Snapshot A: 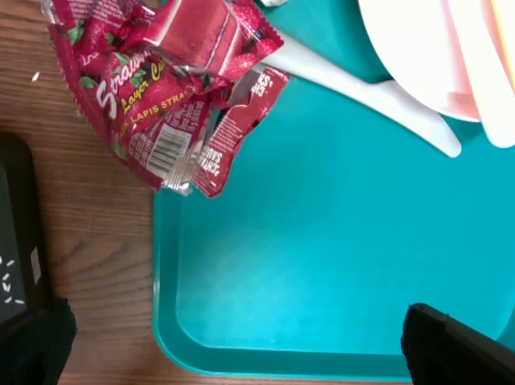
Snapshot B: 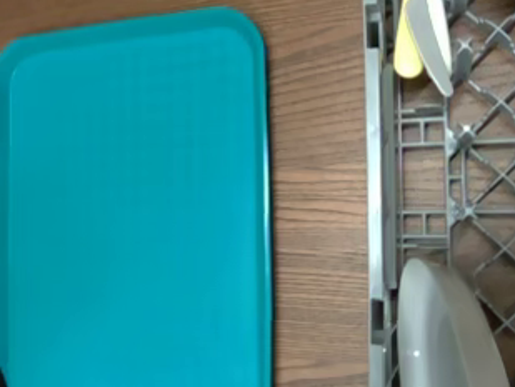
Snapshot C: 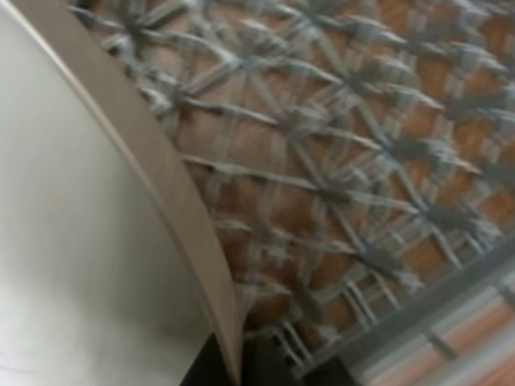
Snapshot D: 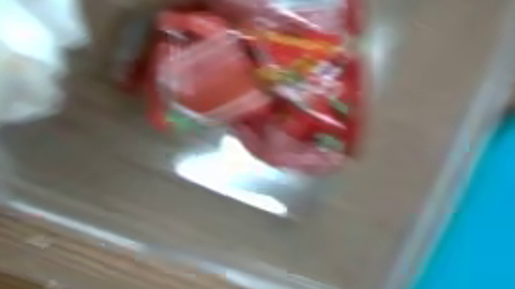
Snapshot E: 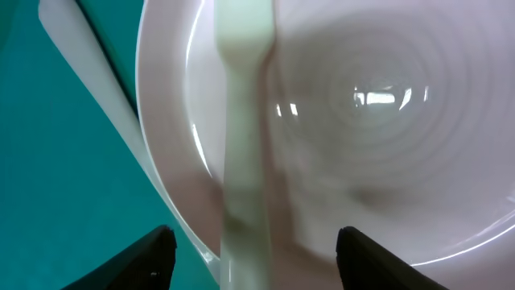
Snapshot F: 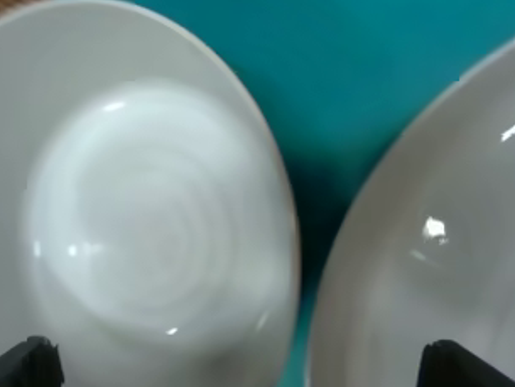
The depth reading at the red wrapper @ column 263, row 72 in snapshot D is 11.3 inches.
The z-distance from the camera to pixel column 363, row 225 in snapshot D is 13.6 inches.
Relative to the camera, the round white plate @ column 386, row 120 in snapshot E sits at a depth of 4.1 inches.
